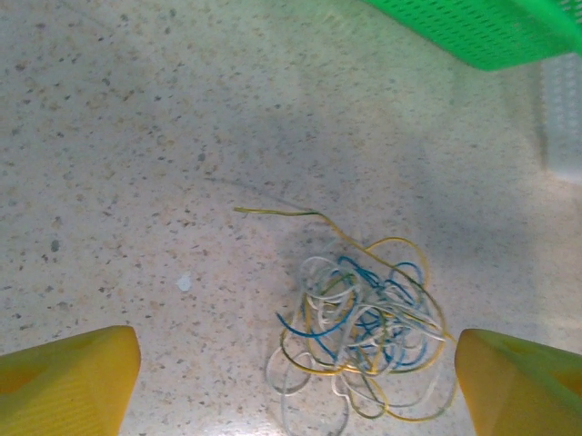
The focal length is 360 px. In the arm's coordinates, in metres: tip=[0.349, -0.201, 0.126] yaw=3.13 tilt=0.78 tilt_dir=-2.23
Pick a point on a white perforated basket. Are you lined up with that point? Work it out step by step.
White perforated basket: at (562, 70)
Spot straight below the gripper: (187, 302)
Error right in the picture ≈ 0.368 m
Error up in the picture ≈ 0.223 m
Picture right, in the arm's axes = (cos(yaw), sin(yaw)) = (cos(3.13), sin(3.13)) = (-1.000, 0.012)
Picture up, in the arm's axes = (-sin(yaw), cos(yaw)) = (-0.012, -1.000)
Move = error right × picture right + error up × picture up = 0.368 × (-1.000, 0.012) + 0.223 × (-0.012, -1.000) = (-0.371, -0.219) m
Target = tip + move = (0.349, -0.201) + (-0.371, -0.219) = (-0.022, -0.420) m
Distance to move = √((-0.371)² + (-0.219)²) = 0.431 m
Lined up (within 0.02 m)? 0.431 ≥ 0.02, so no
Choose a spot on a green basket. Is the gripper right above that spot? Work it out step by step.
Green basket: at (492, 34)
Spot straight below the gripper: (187, 302)
Error right in the picture ≈ 0.208 m
Error up in the picture ≈ 0.196 m
Picture right, in the arm's axes = (cos(yaw), sin(yaw)) = (cos(3.13), sin(3.13)) = (-1.000, 0.012)
Picture up, in the arm's axes = (-sin(yaw), cos(yaw)) = (-0.012, -1.000)
Move = error right × picture right + error up × picture up = 0.208 × (-1.000, 0.012) + 0.196 × (-0.012, -1.000) = (-0.210, -0.194) m
Target = tip + move = (0.349, -0.201) + (-0.210, -0.194) = (0.139, -0.395) m
Distance to move = √((-0.210)² + (-0.194)²) = 0.286 m
Lined up (within 0.02 m)? 0.286 ≥ 0.02, so no
